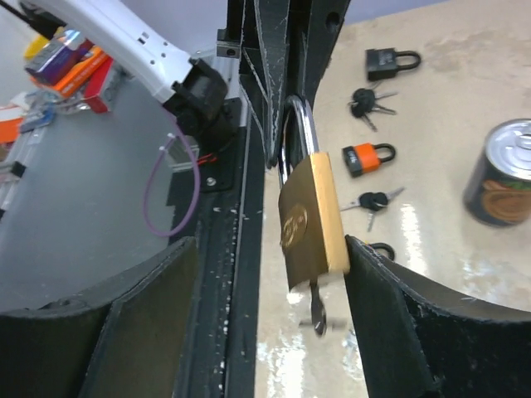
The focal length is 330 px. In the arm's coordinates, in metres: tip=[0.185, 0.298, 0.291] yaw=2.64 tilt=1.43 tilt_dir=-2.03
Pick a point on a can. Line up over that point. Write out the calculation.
Can: at (499, 190)
Where the gripper would land: (335, 338)
Error right in the picture ≈ 0.185 m
Error up in the picture ≈ 0.118 m
Picture right, in the arm's axes = (cos(yaw), sin(yaw)) = (cos(2.64), sin(2.64)) = (-0.877, 0.481)
Picture up, in the arm's axes = (-sin(yaw), cos(yaw)) = (-0.481, -0.877)
Move = error right × picture right + error up × picture up = 0.185 × (-0.877, 0.481) + 0.118 × (-0.481, -0.877) = (-0.219, -0.015) m
Target = tip + move = (0.185, 0.298) + (-0.219, -0.015) = (-0.034, 0.283) m
Distance to move = √((-0.219)² + (-0.015)²) = 0.220 m
Lined up before the move (within 0.02 m)? 0.220 ≥ 0.02, so no
